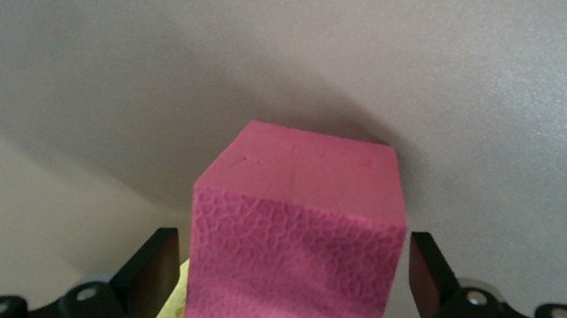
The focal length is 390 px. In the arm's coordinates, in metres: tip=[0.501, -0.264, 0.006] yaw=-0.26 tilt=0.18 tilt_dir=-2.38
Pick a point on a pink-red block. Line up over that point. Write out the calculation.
Pink-red block: at (296, 250)
Spot straight below the gripper: (299, 233)
Gap right in the image ≈ 0.009 m
Gap up in the image ≈ 0.033 m, ignoring height (the point only appears below the landing spot because of the viewpoint)
Image right, in the arm's axes = (cos(yaw), sin(yaw)) = (cos(-0.26), sin(-0.26)) = (0.966, -0.257)
Image up, in the arm's axes = (-sin(yaw), cos(yaw)) = (0.257, 0.966)
Move = gap right · image right + gap up · image up = 0.009 · (0.966, -0.257) + 0.033 · (0.257, 0.966) = (0.017, 0.030) m
Goal = tip + move = (0.501, -0.264) + (0.017, 0.030) = (0.518, -0.234) m
Distance to move = √(0.017² + 0.030²) = 0.034 m
Already lined up (within 0.02 m)? 0.034 ≥ 0.02, so no
